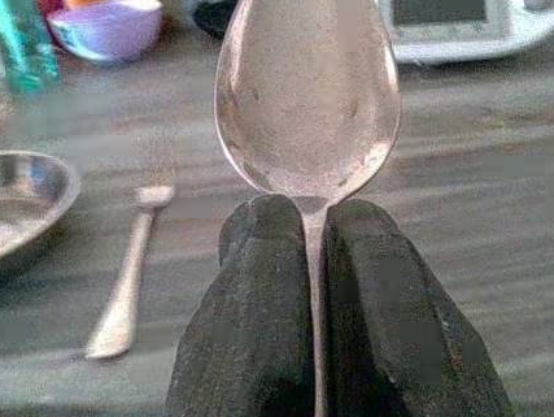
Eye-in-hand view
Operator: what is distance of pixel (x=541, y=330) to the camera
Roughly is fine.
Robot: It's 23 cm away.
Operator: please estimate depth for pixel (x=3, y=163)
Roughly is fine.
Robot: I'd estimate 35 cm.
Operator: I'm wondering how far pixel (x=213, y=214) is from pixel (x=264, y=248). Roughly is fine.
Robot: Close to 25 cm.
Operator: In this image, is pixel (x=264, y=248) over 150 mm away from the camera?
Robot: No
